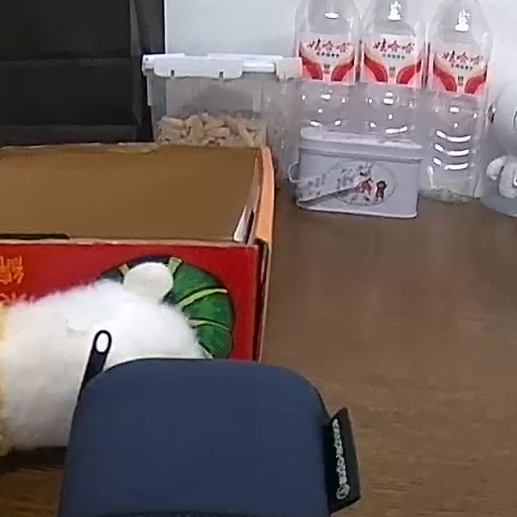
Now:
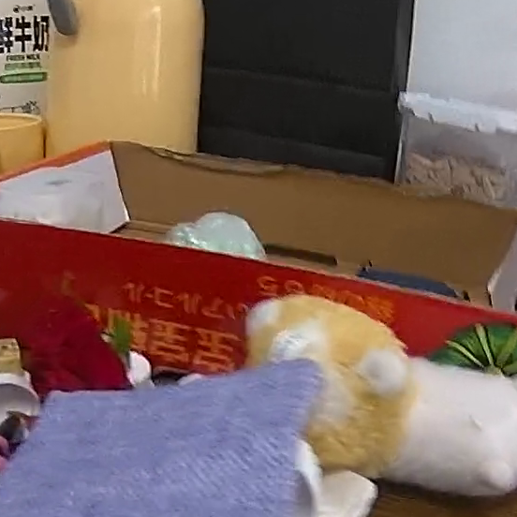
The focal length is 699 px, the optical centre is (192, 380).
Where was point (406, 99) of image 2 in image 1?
[152, 61]
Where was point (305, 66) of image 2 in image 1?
[45, 46]
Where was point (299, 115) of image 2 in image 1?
[45, 98]
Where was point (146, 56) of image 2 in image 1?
out of view
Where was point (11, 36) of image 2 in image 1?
out of view
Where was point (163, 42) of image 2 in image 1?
out of view
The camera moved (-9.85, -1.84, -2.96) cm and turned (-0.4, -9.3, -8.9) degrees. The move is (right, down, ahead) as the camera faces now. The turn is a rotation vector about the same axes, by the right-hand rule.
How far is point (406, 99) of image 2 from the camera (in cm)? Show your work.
Same point in image 1: (152, 61)
Lens distortion: too large to triangulate
Estimated depth ≈ 57.4 cm
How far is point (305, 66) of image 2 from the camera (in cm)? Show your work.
Same point in image 1: (45, 46)
Lens distortion: too large to triangulate
Estimated depth ≈ 61.0 cm
